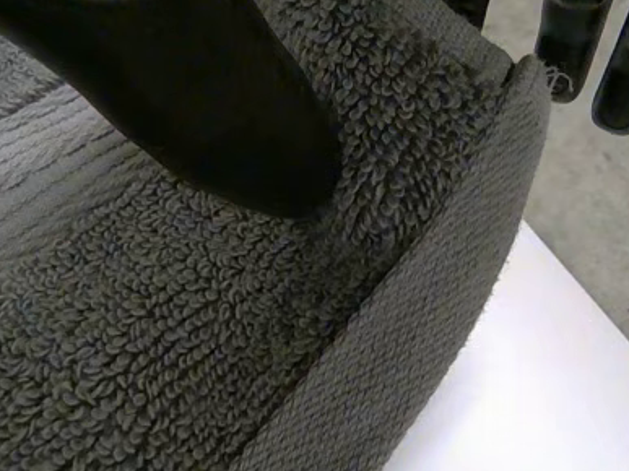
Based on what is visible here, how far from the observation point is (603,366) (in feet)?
1.47

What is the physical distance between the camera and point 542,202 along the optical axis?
52.9 centimetres

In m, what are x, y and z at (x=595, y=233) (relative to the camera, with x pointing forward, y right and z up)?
(0.506, 0.230, 0.002)

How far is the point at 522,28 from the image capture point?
526mm

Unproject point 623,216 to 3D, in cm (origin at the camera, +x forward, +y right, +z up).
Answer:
(49.2, 24.6, 1.5)

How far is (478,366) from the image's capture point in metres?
0.38

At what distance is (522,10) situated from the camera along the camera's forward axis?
0.53 metres

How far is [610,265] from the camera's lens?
50.1 cm

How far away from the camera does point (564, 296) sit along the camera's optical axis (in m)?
0.48

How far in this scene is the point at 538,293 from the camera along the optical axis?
0.47 m

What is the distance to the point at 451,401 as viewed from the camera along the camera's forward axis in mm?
350

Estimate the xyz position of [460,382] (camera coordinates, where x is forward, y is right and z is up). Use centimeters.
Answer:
(36.4, 8.5, -8.6)
